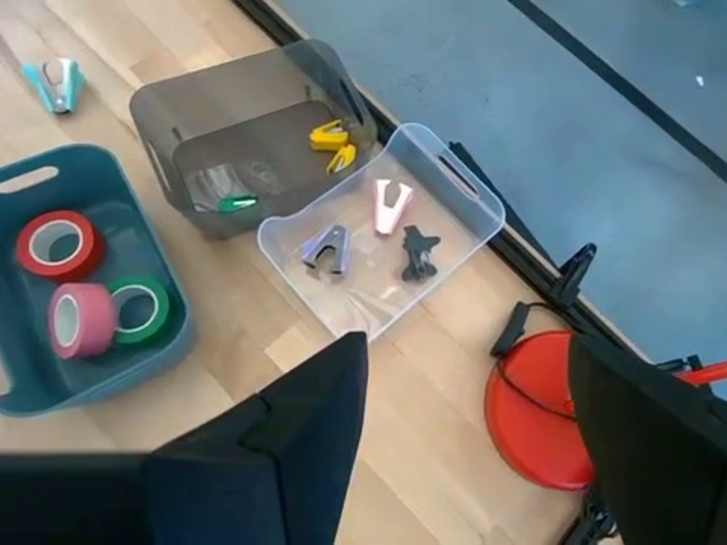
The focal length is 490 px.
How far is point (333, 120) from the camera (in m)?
0.555
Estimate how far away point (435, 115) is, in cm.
162.9
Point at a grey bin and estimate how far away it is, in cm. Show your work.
Location: (224, 118)
Edge pixels: (231, 62), (289, 215)
Span in the image = sqrt((289 - 231)**2 + (215 - 62)**2) = 164 px
True span ~ 16.6 cm
Distance = focal length * true span / span in the image = 490 * 16.6 / 164 = 49.6 cm
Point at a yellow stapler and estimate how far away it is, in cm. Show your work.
Location: (329, 137)
Edge pixels: (311, 145), (344, 132)
Span in the image = sqrt((344 - 311)**2 + (145 - 132)**2) = 35 px
True span ~ 3.9 cm
Distance = focal length * true span / span in the image = 490 * 3.9 / 35 = 54.6 cm
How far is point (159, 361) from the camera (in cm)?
39.1
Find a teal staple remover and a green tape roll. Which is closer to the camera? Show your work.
Teal staple remover: at (56, 77), depth ~ 51.8 cm
Green tape roll: at (134, 286), depth ~ 43.3 cm
Depths: 43.3 < 51.8
Closer to the camera: green tape roll
